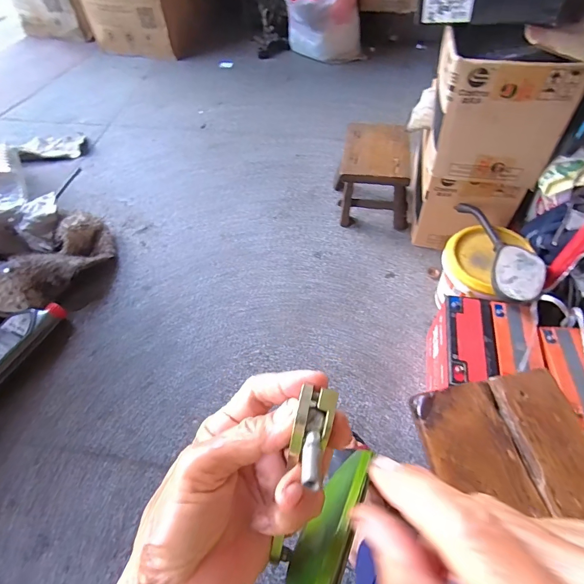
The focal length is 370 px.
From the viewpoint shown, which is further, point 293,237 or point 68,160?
point 68,160

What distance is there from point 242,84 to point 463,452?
5.284ft

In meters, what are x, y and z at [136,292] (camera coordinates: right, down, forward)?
(-0.392, 0.001, 0.948)

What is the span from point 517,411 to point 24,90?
192.0 centimetres

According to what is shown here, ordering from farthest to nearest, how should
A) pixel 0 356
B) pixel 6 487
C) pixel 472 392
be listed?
pixel 0 356
pixel 6 487
pixel 472 392

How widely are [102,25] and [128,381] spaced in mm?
1615

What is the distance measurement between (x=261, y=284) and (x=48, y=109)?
115.5 centimetres

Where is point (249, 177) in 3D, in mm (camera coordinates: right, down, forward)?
(-135, -364, 1187)

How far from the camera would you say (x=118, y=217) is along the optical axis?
1119 millimetres

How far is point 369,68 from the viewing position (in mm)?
1515

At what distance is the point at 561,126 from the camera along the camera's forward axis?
2.057 feet

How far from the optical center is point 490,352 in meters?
0.633

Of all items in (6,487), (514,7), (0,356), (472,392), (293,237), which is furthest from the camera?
(293,237)

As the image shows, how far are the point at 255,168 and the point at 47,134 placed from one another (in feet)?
2.494

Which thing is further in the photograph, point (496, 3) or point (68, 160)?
point (68, 160)

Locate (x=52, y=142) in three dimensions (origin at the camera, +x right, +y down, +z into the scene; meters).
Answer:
(-0.825, -0.516, 1.305)

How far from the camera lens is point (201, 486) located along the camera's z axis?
177 mm

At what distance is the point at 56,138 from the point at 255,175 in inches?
28.98

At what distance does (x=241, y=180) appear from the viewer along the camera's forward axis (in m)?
1.179

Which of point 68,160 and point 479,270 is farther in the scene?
point 68,160

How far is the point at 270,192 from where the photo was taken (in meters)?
1.142

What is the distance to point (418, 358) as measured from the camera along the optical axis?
0.814m

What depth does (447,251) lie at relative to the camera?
2.573ft
